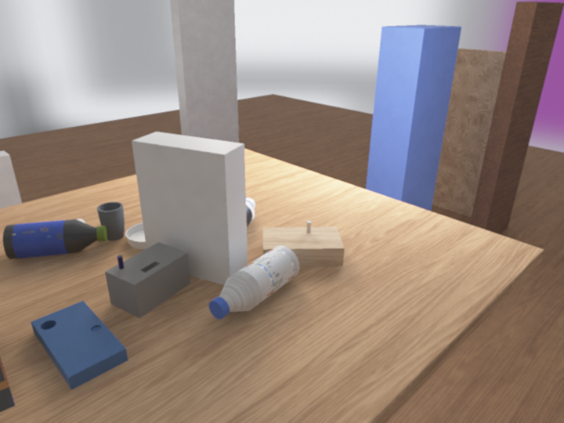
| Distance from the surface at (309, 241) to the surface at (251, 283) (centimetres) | 18.9 |
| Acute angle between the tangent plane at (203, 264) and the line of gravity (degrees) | 0 |
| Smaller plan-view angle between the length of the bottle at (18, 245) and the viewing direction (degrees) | 77 |
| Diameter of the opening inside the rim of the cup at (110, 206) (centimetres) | 4.2 |
